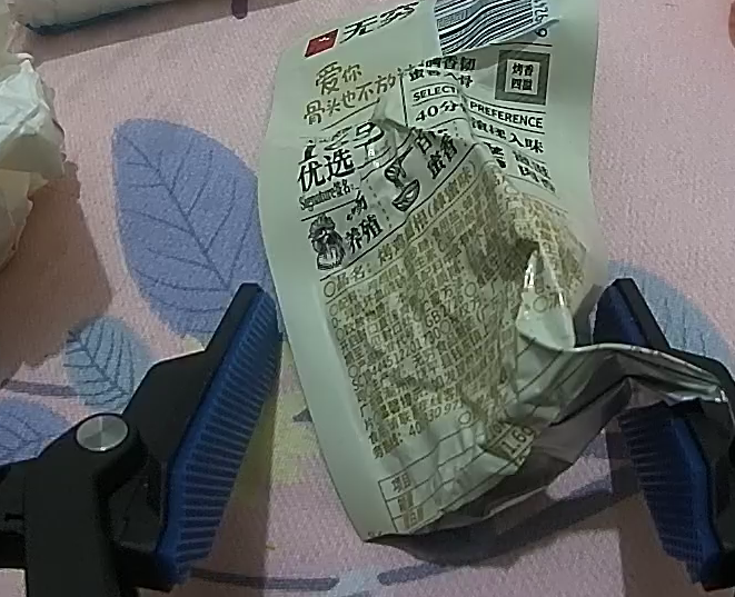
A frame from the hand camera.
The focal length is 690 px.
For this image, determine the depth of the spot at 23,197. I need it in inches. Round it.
5 inches
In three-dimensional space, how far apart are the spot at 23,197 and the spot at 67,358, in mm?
34 millimetres
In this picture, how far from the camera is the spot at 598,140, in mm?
148 millimetres
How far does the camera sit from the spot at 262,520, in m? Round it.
0.12 metres
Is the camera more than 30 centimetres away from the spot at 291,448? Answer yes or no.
No
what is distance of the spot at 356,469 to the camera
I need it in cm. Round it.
12 centimetres
